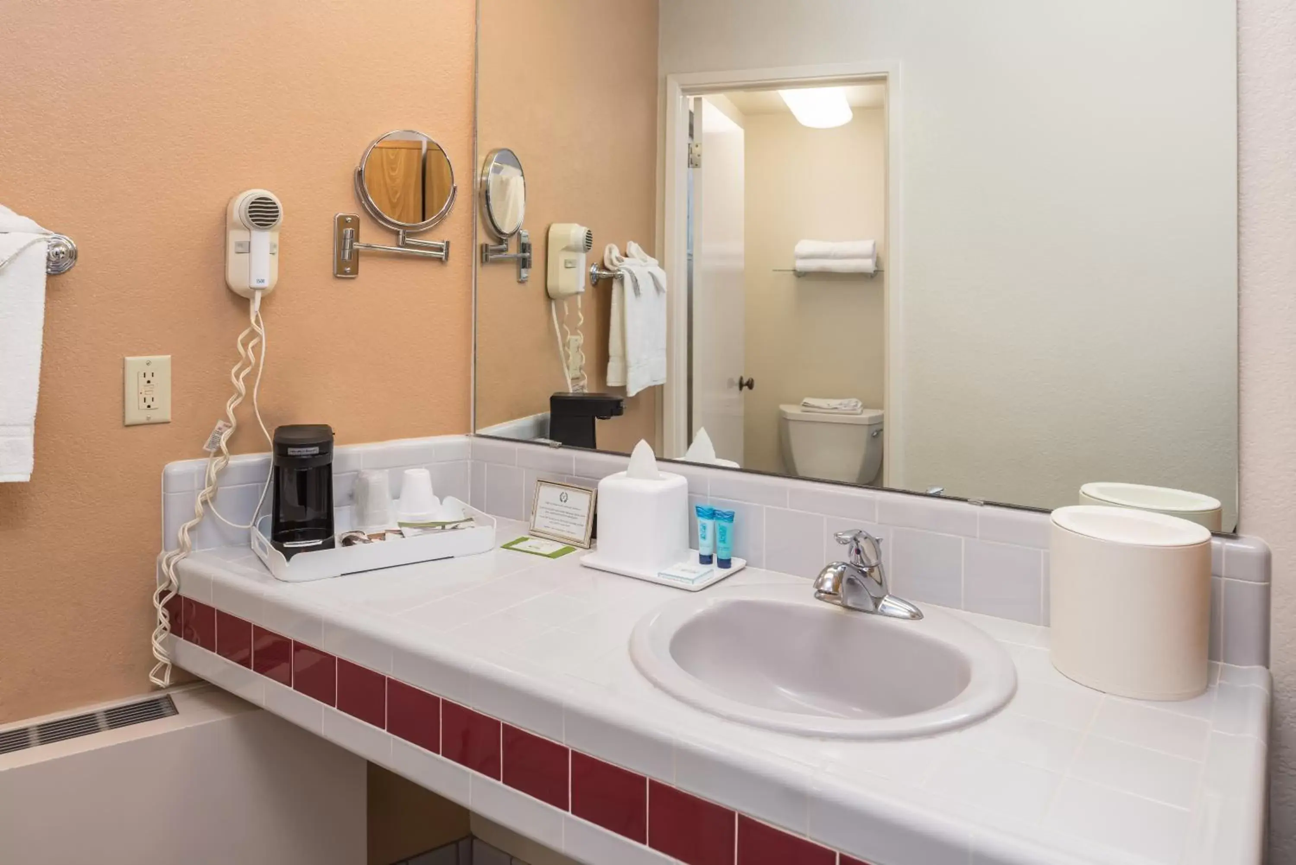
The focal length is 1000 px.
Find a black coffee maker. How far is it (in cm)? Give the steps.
Location: (302, 489)
Edge pixels: (300, 551), (305, 424)
Size in pixels = √((305 − 300)² + (551 − 424)²) = 127 px
Physical size ≈ 20.8 cm
Depth = focal length × physical size / size in pixels = 1000 × 20.8 / 127 = 163.8 cm
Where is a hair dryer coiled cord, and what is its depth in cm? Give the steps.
Location: (211, 487)
Edge pixels: (149, 677), (258, 292)
Size in pixels = √((258 − 149)² + (677 − 292)²) = 400 px
Physical size ≈ 66.6 cm
Depth = focal length × physical size / size in pixels = 1000 × 66.6 / 400 = 166.5 cm
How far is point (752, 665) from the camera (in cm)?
146.7
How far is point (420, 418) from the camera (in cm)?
198.9
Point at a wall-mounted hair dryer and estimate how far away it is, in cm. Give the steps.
Location: (253, 241)
Edge pixels: (249, 296), (257, 189)
Size in pixels = √((257 − 249)² + (296 − 189)²) = 107 px
Physical size ≈ 17.7 cm
Depth = focal length × physical size / size in pixels = 1000 × 17.7 / 107 = 165.4 cm
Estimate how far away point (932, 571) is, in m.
1.467
